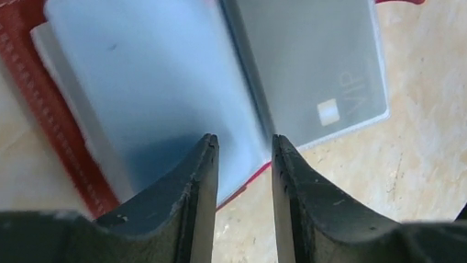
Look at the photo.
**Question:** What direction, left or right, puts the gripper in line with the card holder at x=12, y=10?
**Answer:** Left, that's it.

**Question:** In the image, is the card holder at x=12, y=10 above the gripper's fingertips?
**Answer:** Yes.

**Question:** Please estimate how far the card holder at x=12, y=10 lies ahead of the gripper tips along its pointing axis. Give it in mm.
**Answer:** 8 mm from the fingertips.

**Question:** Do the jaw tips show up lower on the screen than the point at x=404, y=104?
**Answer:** Yes.

